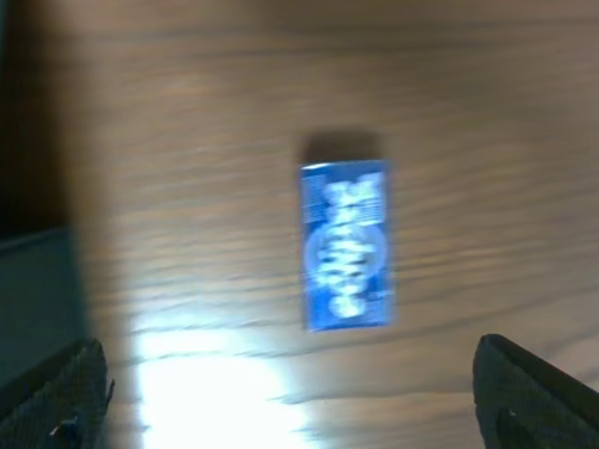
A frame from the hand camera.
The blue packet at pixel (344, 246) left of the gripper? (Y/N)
N
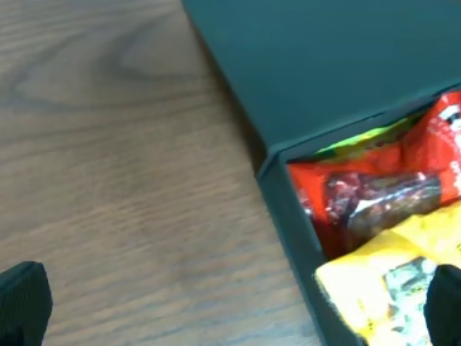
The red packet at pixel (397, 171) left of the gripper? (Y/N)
N
